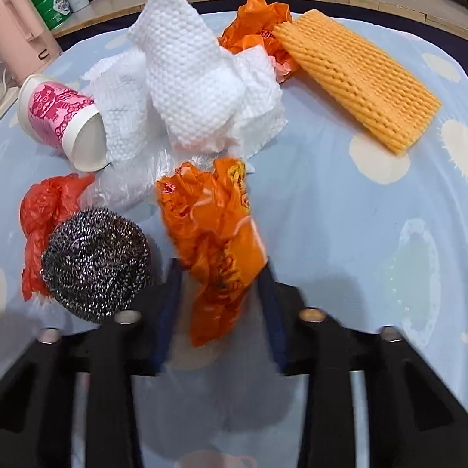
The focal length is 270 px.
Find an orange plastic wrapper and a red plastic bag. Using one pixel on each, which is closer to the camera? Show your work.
Orange plastic wrapper: pixel (215, 230), depth ≈ 10.2 cm
Red plastic bag: pixel (47, 204), depth ≈ 14.6 cm
Comparison: 10.2 < 14.6
Answer: orange plastic wrapper
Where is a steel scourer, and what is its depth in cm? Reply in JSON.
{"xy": [94, 260], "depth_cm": 10.8}
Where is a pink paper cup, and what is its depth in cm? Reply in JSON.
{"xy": [60, 118], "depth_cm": 15.5}
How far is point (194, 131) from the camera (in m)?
0.139
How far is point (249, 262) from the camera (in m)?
0.100
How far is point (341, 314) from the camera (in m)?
0.116
